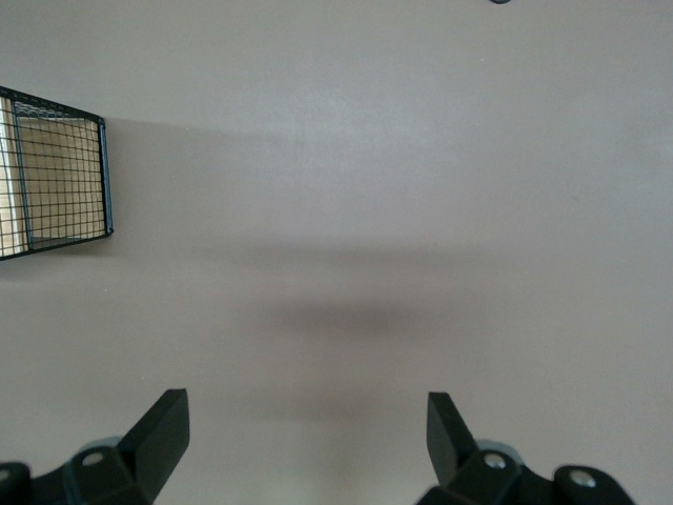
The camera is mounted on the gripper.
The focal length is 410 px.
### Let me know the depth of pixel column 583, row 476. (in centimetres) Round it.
10 cm

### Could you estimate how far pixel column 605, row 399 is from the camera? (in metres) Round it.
0.59 m

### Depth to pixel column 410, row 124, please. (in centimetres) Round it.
53 cm

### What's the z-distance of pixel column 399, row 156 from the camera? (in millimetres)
533 mm

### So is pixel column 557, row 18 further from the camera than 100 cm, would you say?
Nope

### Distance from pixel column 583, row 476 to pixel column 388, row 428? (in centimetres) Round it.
55 cm

